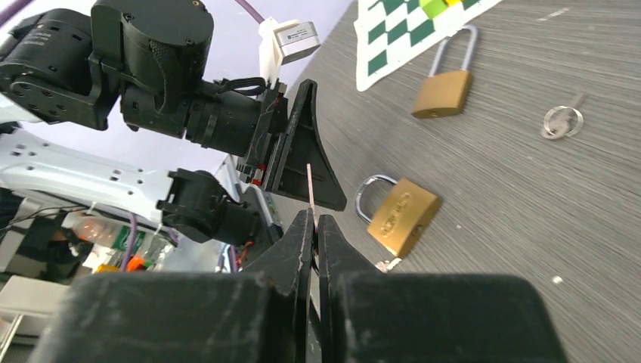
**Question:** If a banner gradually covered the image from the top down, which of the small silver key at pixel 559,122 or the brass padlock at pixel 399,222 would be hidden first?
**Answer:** The small silver key.

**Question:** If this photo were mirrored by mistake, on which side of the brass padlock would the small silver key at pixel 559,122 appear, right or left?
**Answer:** Left.

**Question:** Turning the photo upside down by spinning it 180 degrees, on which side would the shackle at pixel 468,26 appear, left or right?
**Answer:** Left.

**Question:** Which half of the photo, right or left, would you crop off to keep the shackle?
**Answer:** Left.

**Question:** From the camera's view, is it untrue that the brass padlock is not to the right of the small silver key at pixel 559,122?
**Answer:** No.

